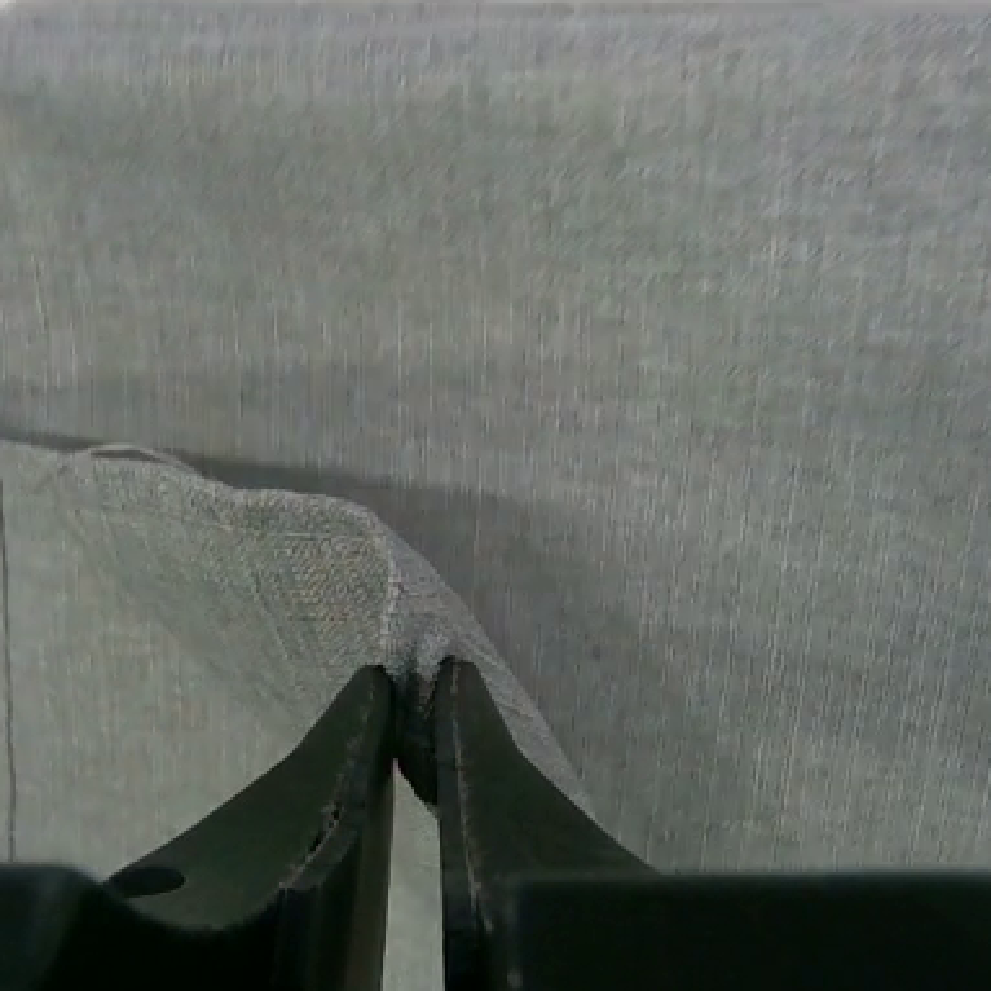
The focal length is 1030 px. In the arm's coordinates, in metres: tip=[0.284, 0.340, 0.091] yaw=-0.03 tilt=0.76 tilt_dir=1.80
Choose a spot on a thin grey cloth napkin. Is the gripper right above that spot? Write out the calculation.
Thin grey cloth napkin: pixel (798, 358)
Spot straight below the gripper: (501, 609)
Gap right in the picture ≈ 0.056 m
Gap up in the picture ≈ 0.049 m
Picture right, in the arm's axes = (cos(yaw), sin(yaw)) = (cos(-0.03), sin(-0.03)) = (1.000, -0.030)
Picture up, in the arm's axes = (-sin(yaw), cos(yaw)) = (0.030, 1.000)
Move = gap right × picture right + gap up × picture up = 0.056 × (1.000, -0.030) + 0.049 × (0.030, 1.000) = (0.057, 0.047) m
New position = tip + move = (0.284, 0.340) + (0.057, 0.047) = (0.341, 0.387) m
Distance to move = √(0.057² + 0.047²) = 0.074 m
Lined up (within 0.02 m)? 0.074 ≥ 0.02, so no
